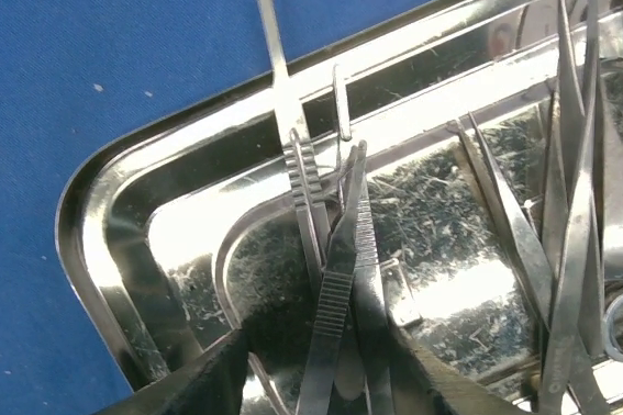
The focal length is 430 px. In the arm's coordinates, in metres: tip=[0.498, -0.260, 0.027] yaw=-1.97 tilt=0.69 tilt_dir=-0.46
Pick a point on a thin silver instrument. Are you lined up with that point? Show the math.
Thin silver instrument: pixel (334, 295)
Spot straight below the gripper: (319, 334)
Gap right in the image ~ 0.005 m
Gap up in the image ~ 0.015 m
Image right, in the arm's axes = (cos(yaw), sin(yaw)) = (cos(-1.97), sin(-1.97)) = (-0.389, -0.921)
Image up, in the arm's axes = (-sin(yaw), cos(yaw)) = (0.921, -0.389)
Move = gap right * image right + gap up * image up = 0.005 * (-0.389, -0.921) + 0.015 * (0.921, -0.389) = (0.012, -0.010) m
Target = tip + move = (0.498, -0.260) + (0.012, -0.010) = (0.510, -0.270) m
Distance to move = sqrt(0.012**2 + (-0.010)**2) = 0.016 m
Lined up (within 0.02 m)? 0.016 < 0.02, so yes
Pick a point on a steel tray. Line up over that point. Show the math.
Steel tray: pixel (178, 235)
Spot straight below the gripper: (319, 334)
Gap right in the image ~ -0.046 m
Gap up in the image ~ 0.035 m
Image right, in the arm's axes = (cos(yaw), sin(yaw)) = (cos(-1.97), sin(-1.97)) = (-0.389, -0.921)
Image up, in the arm's axes = (-sin(yaw), cos(yaw)) = (0.921, -0.389)
Move = gap right * image right + gap up * image up = -0.046 * (-0.389, -0.921) + 0.035 * (0.921, -0.389) = (0.050, 0.029) m
Target = tip + move = (0.498, -0.260) + (0.050, 0.029) = (0.548, -0.231) m
Distance to move = sqrt(0.050**2 + 0.029**2) = 0.058 m
Lined up before moving (within 0.02 m)? 0.058 >= 0.02, so no
